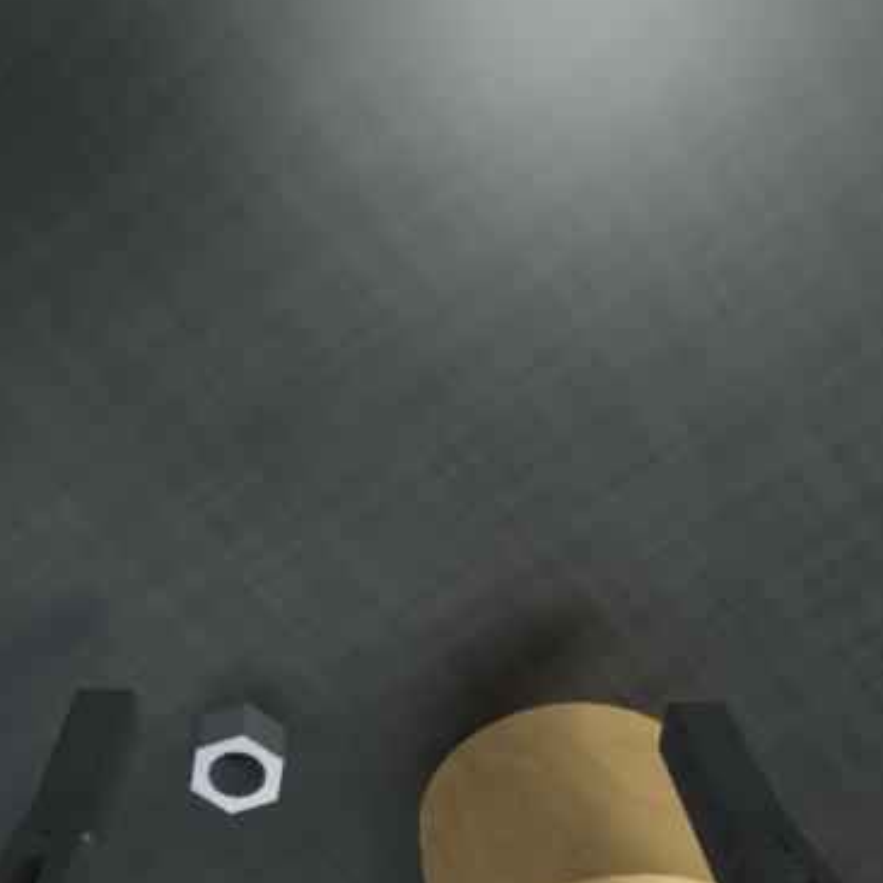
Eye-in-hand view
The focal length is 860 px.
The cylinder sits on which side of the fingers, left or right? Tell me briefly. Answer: Pretty sure it's right.
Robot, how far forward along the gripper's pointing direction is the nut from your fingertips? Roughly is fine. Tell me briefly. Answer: The nut is 27 millimetres ahead.
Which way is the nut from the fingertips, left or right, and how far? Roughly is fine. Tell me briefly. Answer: 29 millimetres to the left, roughly.
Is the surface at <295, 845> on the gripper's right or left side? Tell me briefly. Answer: My answer: left.
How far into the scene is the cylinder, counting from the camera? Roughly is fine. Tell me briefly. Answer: Its depth is about 136 millimetres.
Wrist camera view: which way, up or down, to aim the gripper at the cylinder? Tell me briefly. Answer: That's a move down.
